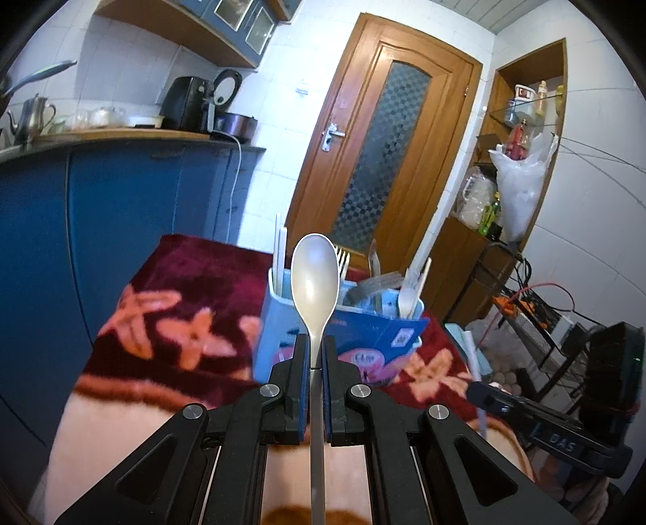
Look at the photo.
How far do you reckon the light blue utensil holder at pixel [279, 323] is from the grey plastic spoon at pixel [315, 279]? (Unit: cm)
Approx. 9.2 centimeters
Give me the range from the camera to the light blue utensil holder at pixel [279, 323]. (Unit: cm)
Approx. 22.0 centimeters
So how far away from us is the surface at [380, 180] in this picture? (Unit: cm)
Approx. 138.9 centimeters
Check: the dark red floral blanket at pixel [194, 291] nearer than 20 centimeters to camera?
No
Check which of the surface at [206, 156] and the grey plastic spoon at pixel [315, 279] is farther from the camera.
The surface at [206, 156]
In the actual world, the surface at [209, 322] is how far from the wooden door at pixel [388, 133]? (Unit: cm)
Approx. 142.7 centimeters
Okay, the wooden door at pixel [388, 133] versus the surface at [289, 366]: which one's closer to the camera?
The surface at [289, 366]
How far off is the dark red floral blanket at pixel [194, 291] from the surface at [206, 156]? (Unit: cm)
Approx. 77.0 centimeters
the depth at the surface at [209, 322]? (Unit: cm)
Approx. 30.0 centimeters
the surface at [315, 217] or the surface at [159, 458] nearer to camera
The surface at [159, 458]
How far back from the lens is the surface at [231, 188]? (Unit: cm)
Approx. 122.8 centimeters
